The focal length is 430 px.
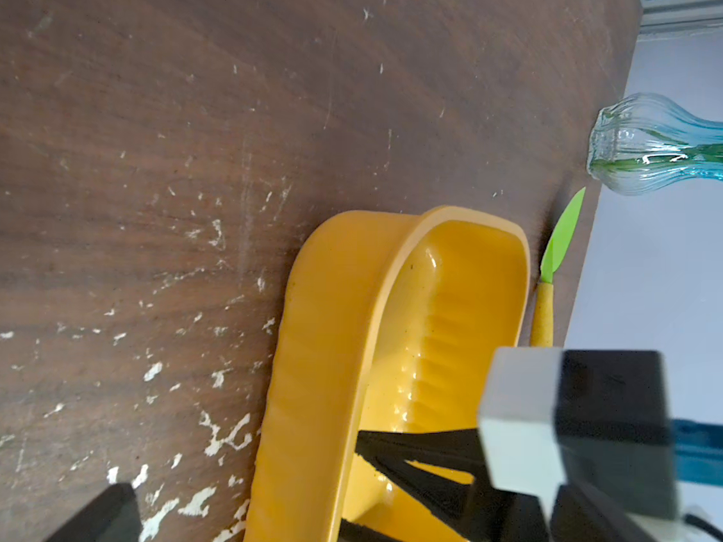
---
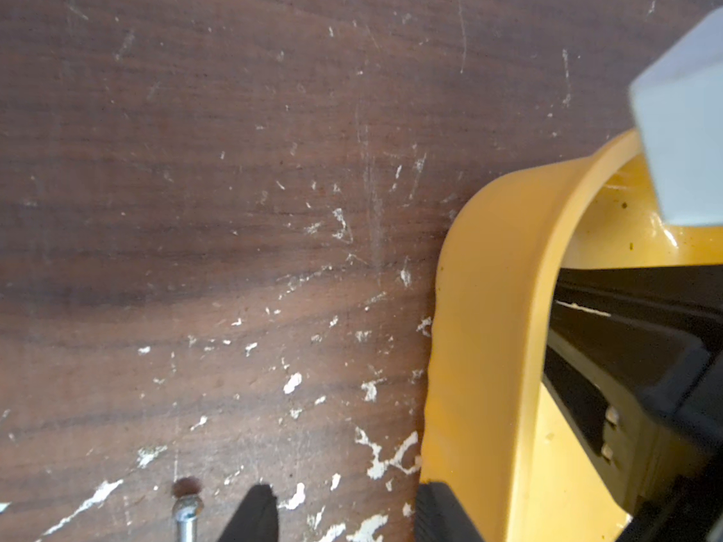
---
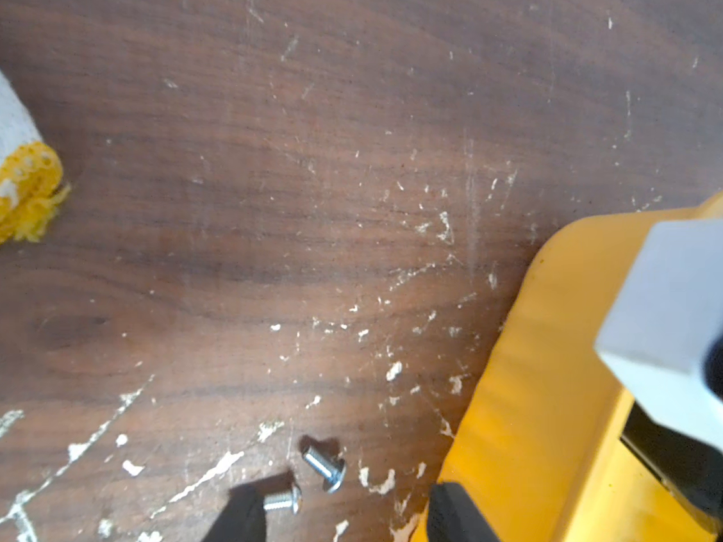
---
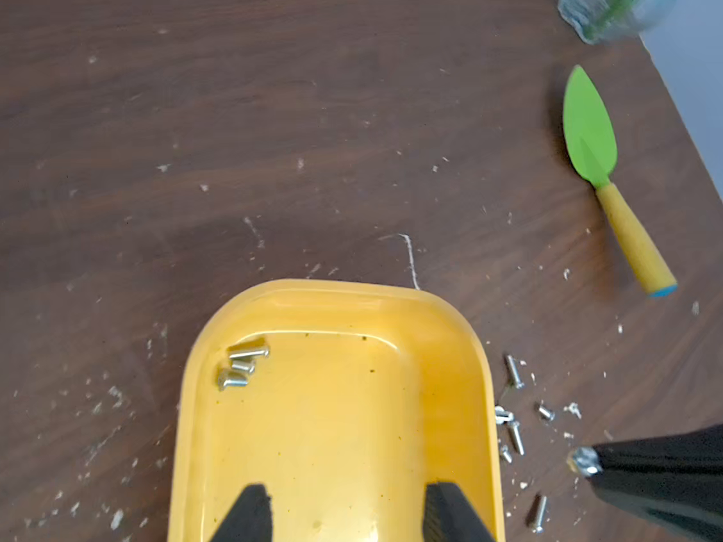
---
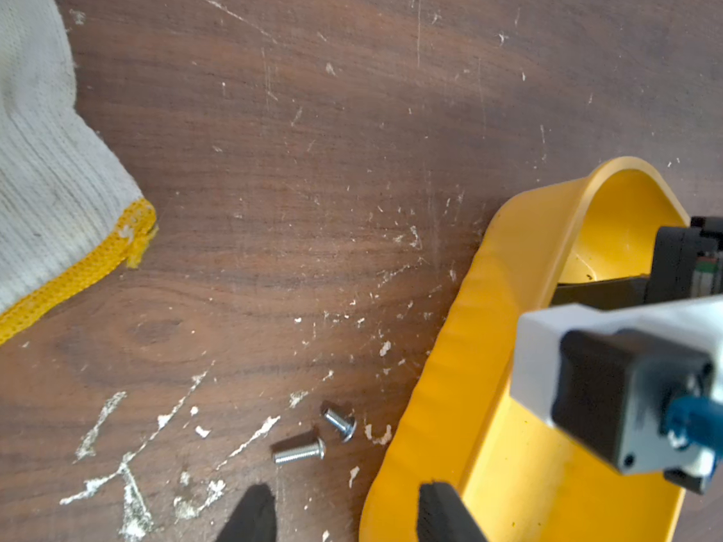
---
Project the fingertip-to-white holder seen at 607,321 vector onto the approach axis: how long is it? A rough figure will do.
approx. 0.04 m
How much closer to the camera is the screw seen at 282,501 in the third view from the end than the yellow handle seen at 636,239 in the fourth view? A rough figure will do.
0.23 m
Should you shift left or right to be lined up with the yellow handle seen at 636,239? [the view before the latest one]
right
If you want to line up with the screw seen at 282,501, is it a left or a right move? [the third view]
left
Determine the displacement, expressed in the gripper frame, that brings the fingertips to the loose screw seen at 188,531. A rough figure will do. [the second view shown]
left: 0.05 m, then down: 0.06 m, then forward: 0.03 m
